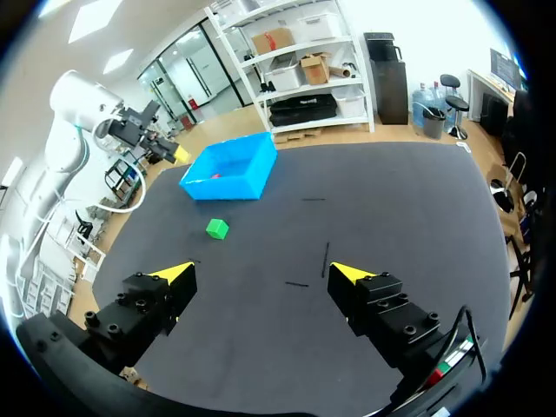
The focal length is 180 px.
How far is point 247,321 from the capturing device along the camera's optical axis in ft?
0.781

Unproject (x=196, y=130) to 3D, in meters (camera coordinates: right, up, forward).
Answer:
(-1.564, 1.573, 3.600)

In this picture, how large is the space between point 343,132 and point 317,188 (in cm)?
161.7

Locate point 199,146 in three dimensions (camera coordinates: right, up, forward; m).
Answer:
(-1.150, 0.938, 2.825)

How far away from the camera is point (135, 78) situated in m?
3.106

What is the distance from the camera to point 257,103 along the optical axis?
5.589 feet

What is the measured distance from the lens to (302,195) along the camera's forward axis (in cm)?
36.4

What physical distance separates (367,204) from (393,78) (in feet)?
5.548

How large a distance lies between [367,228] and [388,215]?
4.6 centimetres

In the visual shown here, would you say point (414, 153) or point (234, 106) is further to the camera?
point (234, 106)

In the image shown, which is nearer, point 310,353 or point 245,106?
point 310,353

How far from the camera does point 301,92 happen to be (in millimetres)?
1782

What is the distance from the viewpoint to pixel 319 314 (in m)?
0.210

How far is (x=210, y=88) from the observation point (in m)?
3.338

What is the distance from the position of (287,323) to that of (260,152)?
33.8cm

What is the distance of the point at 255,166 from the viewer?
1.259ft

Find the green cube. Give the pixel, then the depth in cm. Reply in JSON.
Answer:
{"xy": [217, 228], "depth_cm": 35.4}

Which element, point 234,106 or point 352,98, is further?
point 234,106
